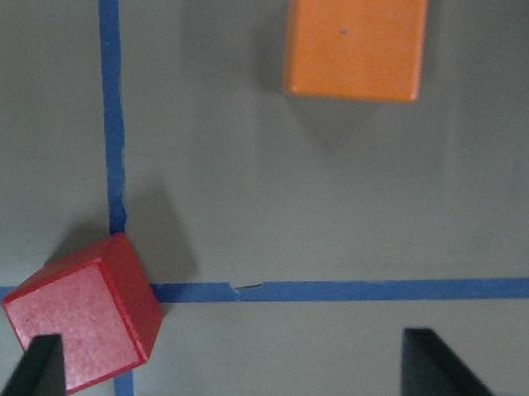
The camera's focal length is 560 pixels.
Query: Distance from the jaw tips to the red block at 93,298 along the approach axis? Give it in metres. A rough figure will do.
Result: 0.07 m
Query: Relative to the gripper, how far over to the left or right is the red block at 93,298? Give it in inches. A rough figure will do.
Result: left: 2 in
